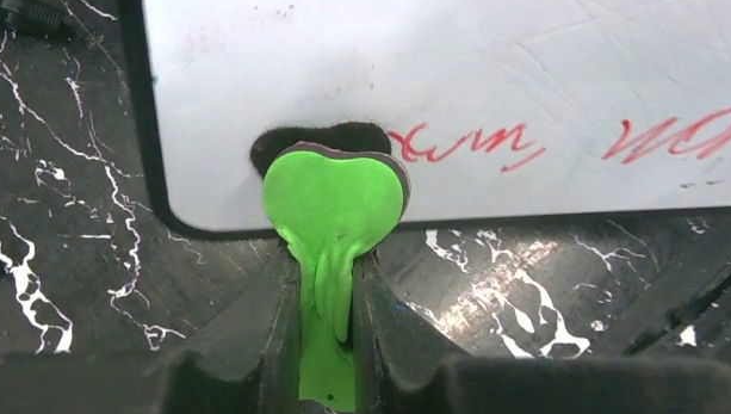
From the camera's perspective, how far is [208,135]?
13.6 centimetres

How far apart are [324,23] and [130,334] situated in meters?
0.240

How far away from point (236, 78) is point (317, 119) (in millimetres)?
25

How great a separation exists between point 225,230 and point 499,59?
101 mm

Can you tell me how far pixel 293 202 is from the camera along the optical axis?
0.122 m

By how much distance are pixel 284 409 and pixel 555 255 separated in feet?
0.854

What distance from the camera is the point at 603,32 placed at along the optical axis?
0.454ft

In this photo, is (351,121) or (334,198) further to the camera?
(351,121)

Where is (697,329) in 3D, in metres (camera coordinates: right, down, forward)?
(0.194, 0.072, 0.313)

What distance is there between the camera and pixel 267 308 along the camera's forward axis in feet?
0.320

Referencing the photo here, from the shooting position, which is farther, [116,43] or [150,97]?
[116,43]

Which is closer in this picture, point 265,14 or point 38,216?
point 265,14

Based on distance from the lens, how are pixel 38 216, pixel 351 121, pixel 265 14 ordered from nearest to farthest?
pixel 265 14 → pixel 351 121 → pixel 38 216

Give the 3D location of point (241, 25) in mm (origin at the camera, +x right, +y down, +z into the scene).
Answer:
(-28, -41, 114)

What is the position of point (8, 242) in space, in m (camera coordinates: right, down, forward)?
(-0.210, 0.021, 0.289)

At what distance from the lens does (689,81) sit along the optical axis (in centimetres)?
16.0

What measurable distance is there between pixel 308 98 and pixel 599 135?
0.097 m

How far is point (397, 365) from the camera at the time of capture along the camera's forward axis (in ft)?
0.232

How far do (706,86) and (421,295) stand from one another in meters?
0.180

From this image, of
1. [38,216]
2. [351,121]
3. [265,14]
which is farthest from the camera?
[38,216]

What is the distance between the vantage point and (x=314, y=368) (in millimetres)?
128

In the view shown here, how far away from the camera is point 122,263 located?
0.292 m

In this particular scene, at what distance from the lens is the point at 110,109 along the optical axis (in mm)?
303
